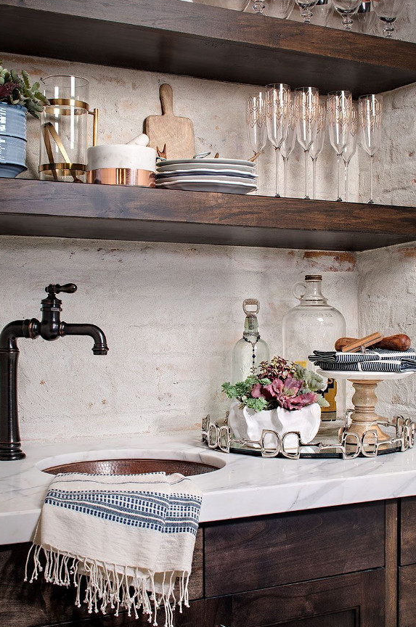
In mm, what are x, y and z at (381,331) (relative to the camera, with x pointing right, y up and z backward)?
(524, -54, -2037)

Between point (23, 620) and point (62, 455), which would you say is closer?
point (23, 620)

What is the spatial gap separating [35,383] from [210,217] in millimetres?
629

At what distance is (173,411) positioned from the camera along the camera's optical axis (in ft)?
6.17

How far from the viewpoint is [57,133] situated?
157 centimetres

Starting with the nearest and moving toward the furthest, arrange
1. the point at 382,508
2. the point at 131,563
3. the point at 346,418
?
the point at 131,563 < the point at 382,508 < the point at 346,418

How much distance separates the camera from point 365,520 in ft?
4.55

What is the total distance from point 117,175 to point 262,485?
729mm

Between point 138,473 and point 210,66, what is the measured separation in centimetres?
107

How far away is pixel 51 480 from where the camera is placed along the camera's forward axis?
1.33 meters

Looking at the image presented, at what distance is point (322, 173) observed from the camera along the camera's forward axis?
206 cm

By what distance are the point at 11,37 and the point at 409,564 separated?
147cm

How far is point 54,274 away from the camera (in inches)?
69.3

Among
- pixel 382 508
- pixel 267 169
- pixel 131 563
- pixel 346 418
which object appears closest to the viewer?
pixel 131 563

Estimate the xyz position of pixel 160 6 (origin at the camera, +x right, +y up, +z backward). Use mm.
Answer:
(-106, 691, -1536)

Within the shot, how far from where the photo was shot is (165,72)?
187 cm

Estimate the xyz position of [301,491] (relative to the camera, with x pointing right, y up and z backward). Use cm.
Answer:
(18, -34, -130)

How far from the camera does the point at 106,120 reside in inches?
71.1

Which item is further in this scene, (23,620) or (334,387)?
(334,387)

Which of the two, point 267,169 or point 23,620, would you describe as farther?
point 267,169

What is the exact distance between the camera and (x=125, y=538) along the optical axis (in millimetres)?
1132

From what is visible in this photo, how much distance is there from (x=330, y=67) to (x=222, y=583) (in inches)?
51.7

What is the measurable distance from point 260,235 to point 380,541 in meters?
0.80
